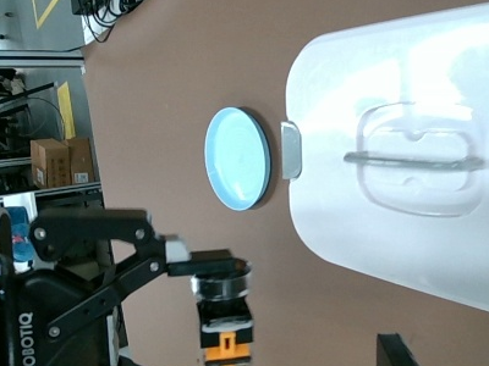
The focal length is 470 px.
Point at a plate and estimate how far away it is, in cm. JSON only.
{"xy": [236, 144], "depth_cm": 85.2}
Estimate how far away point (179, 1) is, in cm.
95.2
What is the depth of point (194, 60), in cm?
93.7
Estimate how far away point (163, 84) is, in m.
1.049
